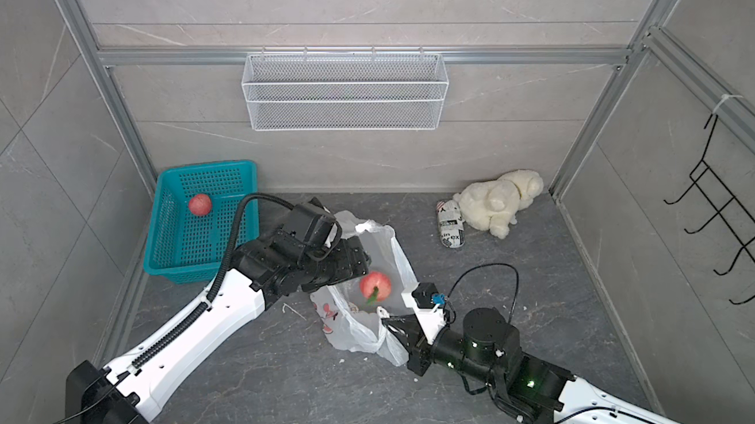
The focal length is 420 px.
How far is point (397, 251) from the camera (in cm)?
79.9
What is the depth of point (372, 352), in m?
0.746
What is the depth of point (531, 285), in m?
1.031
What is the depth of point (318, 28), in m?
0.914
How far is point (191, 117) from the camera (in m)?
1.068
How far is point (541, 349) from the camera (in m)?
0.936
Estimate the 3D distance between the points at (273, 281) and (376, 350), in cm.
30.5
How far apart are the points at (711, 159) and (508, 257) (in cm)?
44.8
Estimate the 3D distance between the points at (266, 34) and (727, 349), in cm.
107.0
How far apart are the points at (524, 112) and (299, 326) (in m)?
0.771
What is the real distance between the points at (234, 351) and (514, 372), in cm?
59.1
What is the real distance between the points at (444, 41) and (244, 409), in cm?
89.1
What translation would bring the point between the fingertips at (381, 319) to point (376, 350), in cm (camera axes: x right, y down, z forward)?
-0.8, 5.6, 1.1
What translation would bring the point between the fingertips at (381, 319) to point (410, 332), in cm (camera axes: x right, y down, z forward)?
3.8, 0.5, -6.7
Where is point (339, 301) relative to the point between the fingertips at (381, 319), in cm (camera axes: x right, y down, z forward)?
-7.3, -2.2, 4.9
